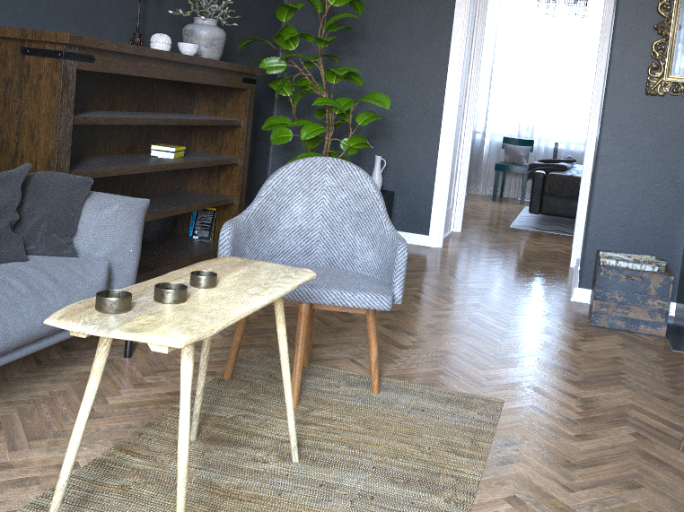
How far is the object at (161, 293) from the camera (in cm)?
178.9
